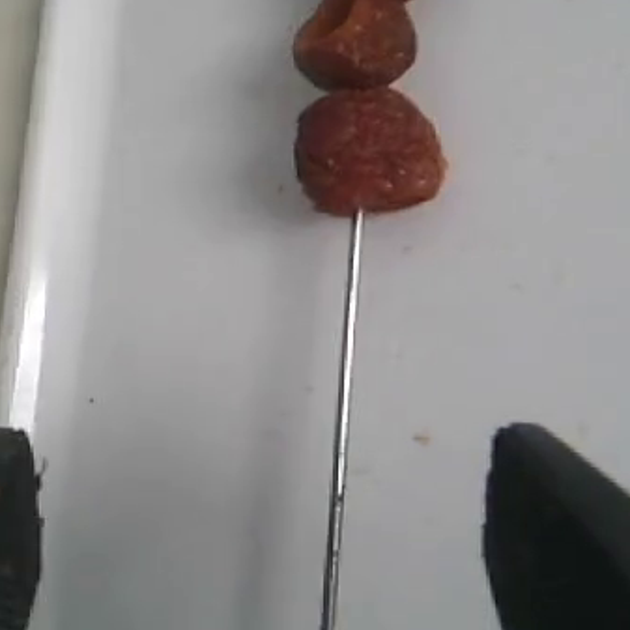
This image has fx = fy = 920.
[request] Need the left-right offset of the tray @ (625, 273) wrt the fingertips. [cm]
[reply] 6.7 cm to the right
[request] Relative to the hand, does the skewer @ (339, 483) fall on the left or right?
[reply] right
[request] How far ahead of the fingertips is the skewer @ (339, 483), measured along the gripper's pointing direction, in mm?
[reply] ~56 mm
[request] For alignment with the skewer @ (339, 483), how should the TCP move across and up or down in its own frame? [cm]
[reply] 1.6 cm to the right, 3.8 cm down
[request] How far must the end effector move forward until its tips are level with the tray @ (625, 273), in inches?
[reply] ~2.2 in
